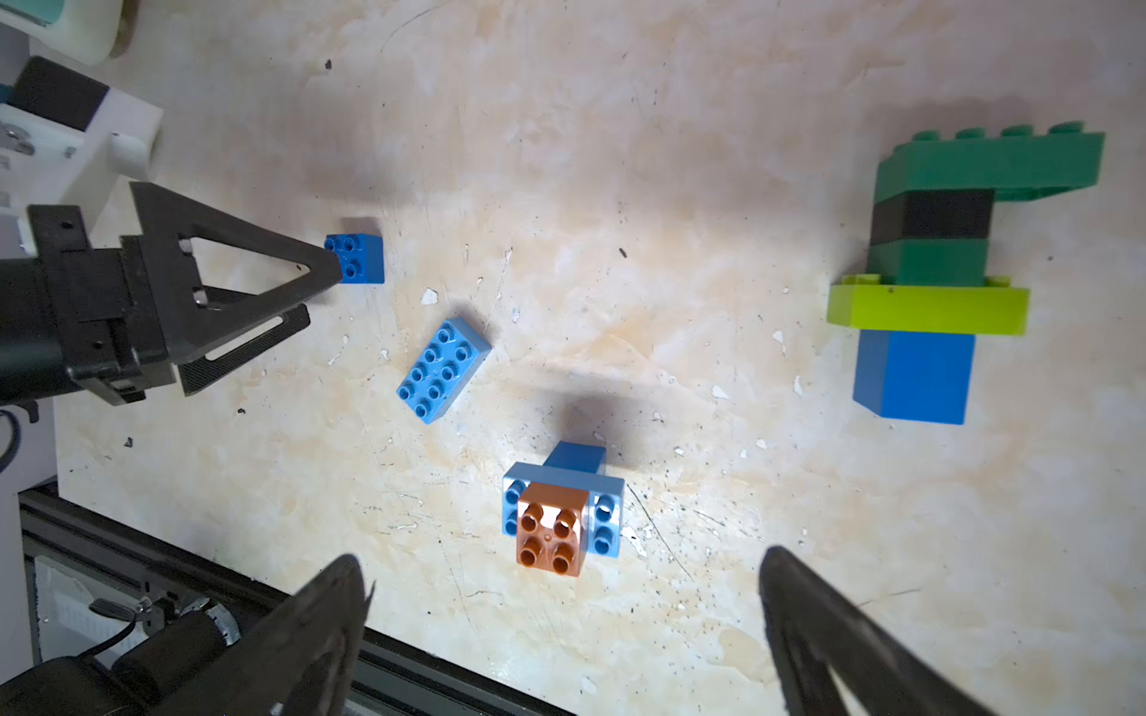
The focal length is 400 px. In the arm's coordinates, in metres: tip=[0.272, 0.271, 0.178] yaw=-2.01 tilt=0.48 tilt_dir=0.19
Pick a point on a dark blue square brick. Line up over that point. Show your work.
Dark blue square brick: pixel (355, 260)
Going straight down, the gripper lands at: (638, 412)
Offset right in the picture ≈ -0.190 m
Offset up in the picture ≈ 0.089 m
Picture right, in the arm's axes = (cos(yaw), sin(yaw)) = (cos(-2.01), sin(-2.01)) = (-0.425, -0.905)
Picture up, in the arm's axes = (-sin(yaw), cos(yaw)) = (0.905, -0.425)
Move = offset right × picture right + offset up × picture up = -0.190 × (-0.425, -0.905) + 0.089 × (0.905, -0.425) = (0.161, 0.134) m
Goal = tip + move = (0.272, 0.271) + (0.161, 0.134) = (0.433, 0.405) m
Length of the move = √(0.161² + 0.134²) = 0.209 m
Lined up to begin with (within 0.02 m)? 0.209 ≥ 0.02, so no
